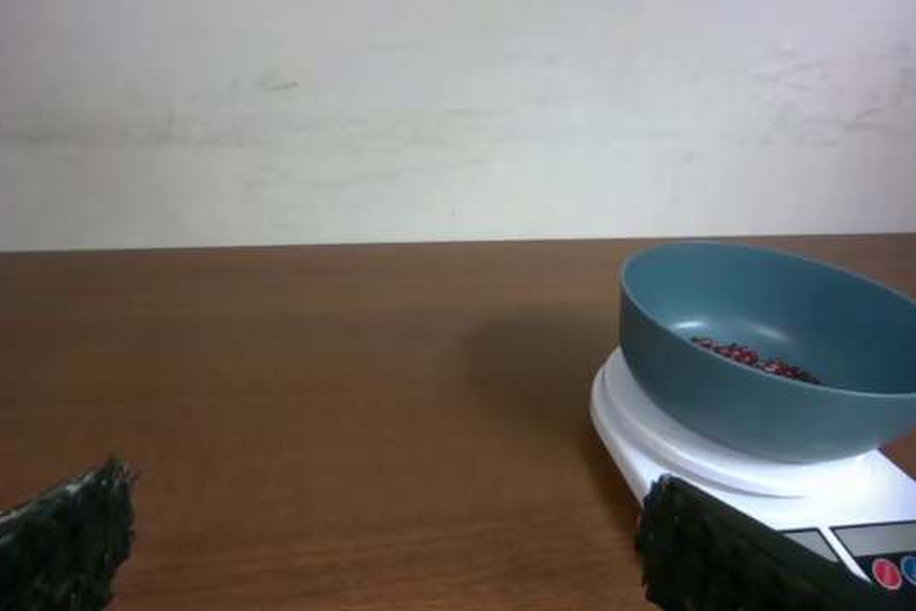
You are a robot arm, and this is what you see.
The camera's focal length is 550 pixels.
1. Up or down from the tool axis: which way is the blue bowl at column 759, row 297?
For pointing at the blue bowl at column 759, row 297, the required vertical shift in the end effector's frame is down.
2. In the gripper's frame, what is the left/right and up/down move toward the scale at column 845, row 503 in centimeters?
Approximately 23.8 centimetres to the right and 14.7 centimetres down.
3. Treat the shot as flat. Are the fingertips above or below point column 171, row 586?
The fingertips appear above point column 171, row 586 in the shot.
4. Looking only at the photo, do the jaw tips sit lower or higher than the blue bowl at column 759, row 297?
The jaw tips are lower in the photo.
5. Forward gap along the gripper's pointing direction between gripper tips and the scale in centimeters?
About 14.2 centimetres along the axis.
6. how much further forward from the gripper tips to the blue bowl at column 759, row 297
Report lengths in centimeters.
27.2 centimetres ahead.
